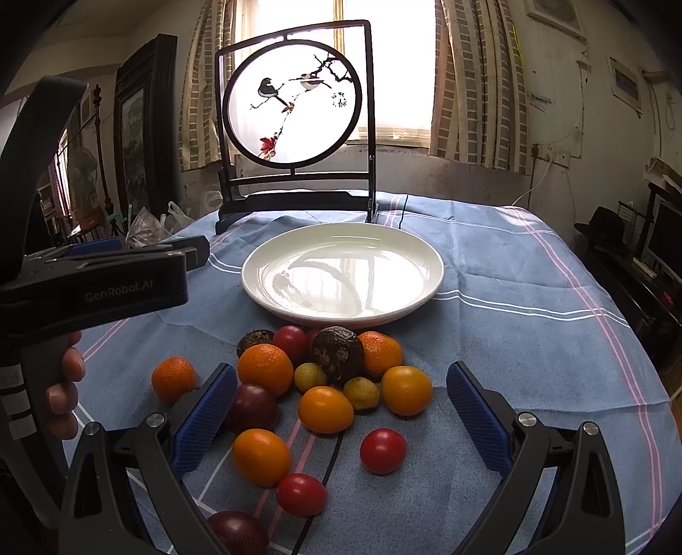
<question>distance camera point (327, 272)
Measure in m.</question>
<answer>0.358 m from the camera.</answer>
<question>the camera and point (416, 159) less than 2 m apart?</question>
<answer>Yes.</answer>
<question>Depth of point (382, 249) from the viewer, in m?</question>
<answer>Roughly 0.403 m.</answer>
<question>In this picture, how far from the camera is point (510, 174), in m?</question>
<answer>That's 0.918 m.</answer>
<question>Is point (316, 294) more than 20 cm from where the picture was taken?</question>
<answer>Yes.</answer>
